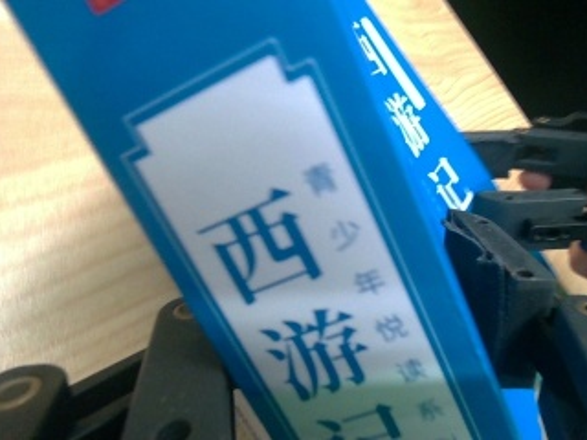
sensor-to-pixel (121, 272) distance (centimetres): 14.0
dist pixel (270, 341) to pixel (171, 209) (centimetres): 2.8
d(pixel (70, 270), pixel (415, 138)) (centimetres): 13.6
sensor-to-pixel (488, 85) distance (centimetres): 39.9
